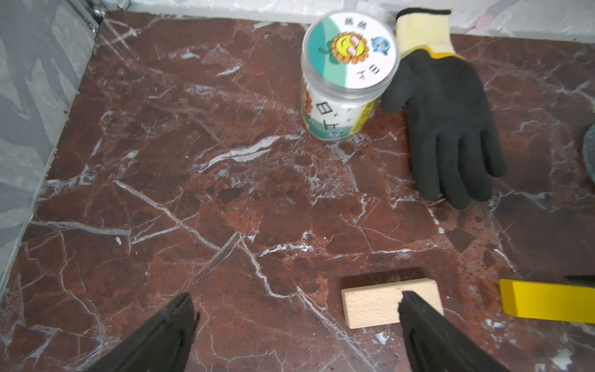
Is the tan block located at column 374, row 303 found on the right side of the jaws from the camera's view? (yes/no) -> Yes
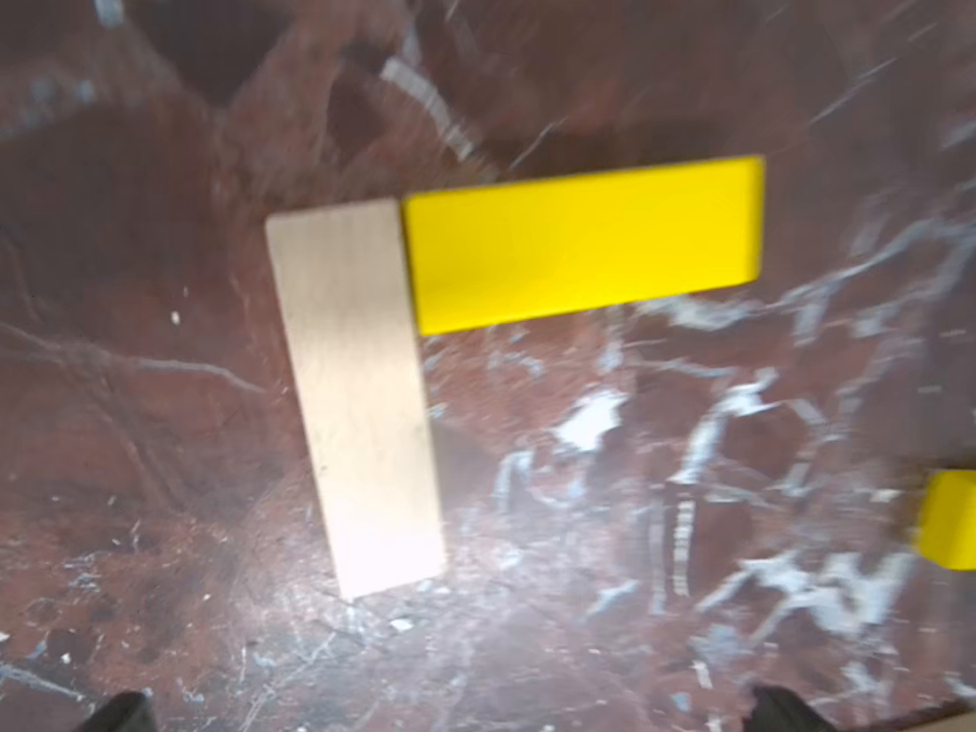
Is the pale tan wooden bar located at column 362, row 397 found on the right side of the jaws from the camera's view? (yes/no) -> No
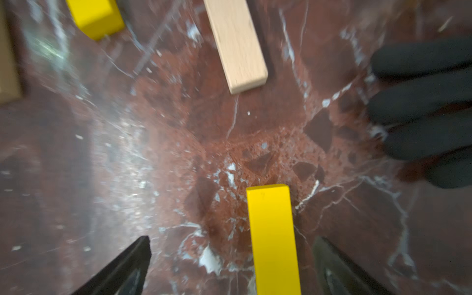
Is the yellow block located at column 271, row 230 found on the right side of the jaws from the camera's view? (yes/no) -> Yes
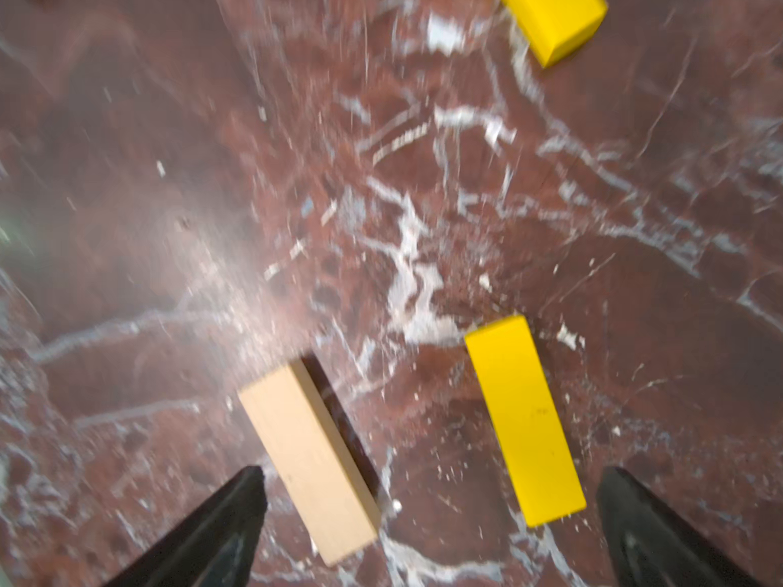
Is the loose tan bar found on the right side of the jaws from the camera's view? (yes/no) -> No
